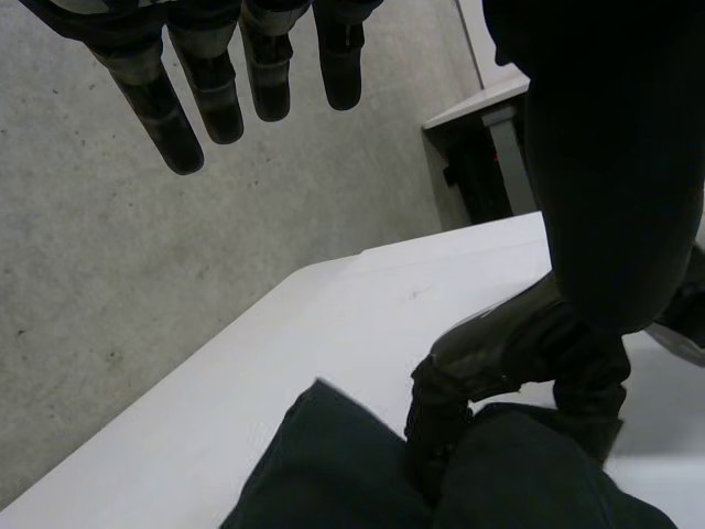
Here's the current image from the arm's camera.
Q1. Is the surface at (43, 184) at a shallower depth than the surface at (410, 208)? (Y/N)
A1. Y

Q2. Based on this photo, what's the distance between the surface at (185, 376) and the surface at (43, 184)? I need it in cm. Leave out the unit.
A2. 33.1

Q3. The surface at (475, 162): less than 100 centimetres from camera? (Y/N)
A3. N

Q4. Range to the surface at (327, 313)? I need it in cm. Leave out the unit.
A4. 64.5

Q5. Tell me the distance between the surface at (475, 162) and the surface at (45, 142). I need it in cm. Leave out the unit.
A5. 152.7

